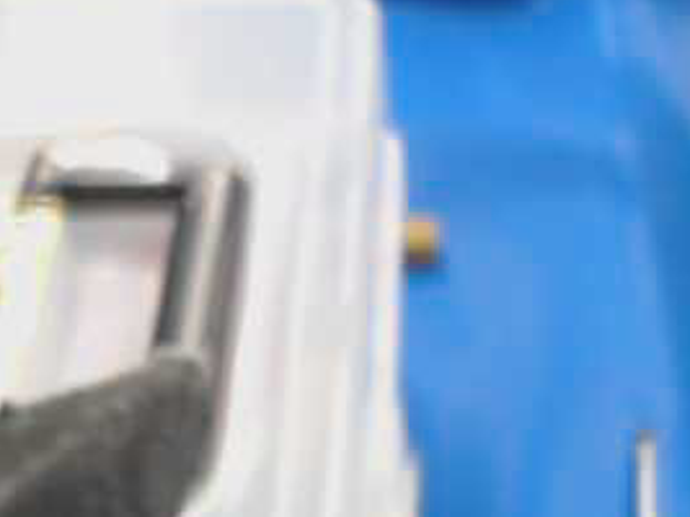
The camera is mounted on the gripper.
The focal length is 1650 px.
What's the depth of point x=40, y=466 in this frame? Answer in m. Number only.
0.125

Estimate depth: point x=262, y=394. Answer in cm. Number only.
36.3

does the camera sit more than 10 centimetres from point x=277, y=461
Yes

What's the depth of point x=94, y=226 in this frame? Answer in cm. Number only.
42.0

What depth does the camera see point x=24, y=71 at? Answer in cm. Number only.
46.3

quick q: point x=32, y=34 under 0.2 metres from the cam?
No

